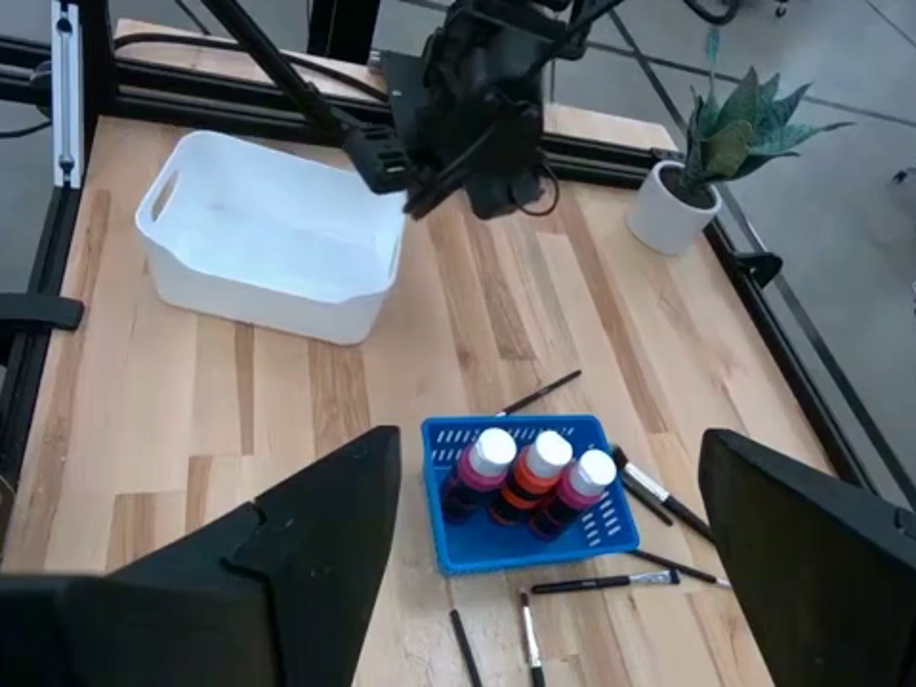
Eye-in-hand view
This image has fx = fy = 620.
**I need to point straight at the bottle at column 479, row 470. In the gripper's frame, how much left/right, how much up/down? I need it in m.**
Left: 0.022 m and down: 0.168 m

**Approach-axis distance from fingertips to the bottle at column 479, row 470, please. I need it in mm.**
Roughly 266 mm

